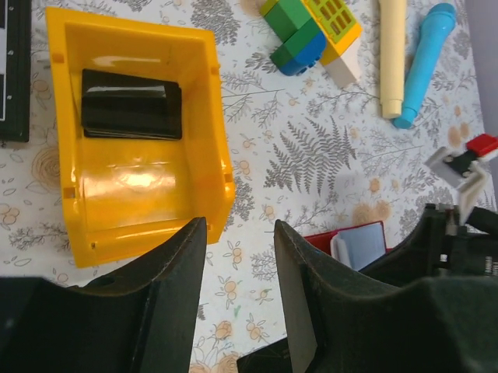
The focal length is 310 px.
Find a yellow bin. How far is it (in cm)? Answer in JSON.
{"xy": [132, 192], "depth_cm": 28.3}
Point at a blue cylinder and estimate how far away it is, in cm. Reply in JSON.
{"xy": [438, 25], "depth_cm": 48.2}
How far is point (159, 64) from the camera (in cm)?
27.3
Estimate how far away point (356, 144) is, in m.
0.43
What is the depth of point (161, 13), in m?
0.31
